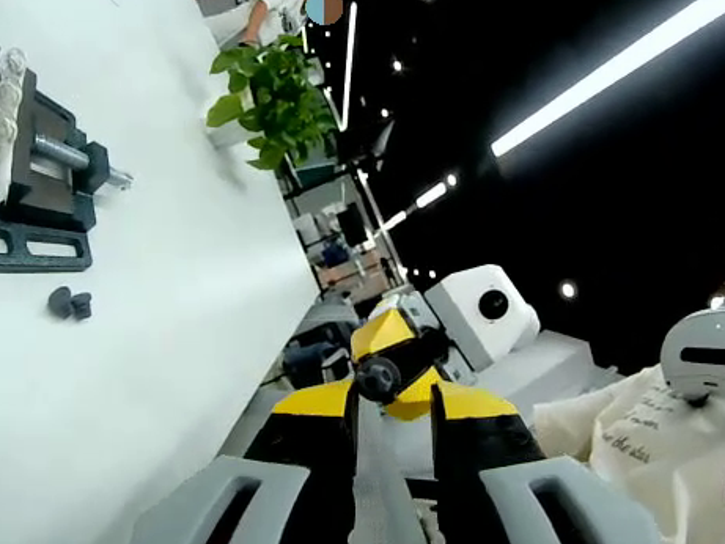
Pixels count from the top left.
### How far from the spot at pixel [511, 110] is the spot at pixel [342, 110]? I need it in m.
~3.87m

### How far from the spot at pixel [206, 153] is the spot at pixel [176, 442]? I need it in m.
~0.60m

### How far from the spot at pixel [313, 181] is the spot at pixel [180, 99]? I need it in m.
~1.58m

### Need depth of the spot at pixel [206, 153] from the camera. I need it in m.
~0.63m

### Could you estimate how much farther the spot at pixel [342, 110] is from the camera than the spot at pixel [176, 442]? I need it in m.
~5.61m

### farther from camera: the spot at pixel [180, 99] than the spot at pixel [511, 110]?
no

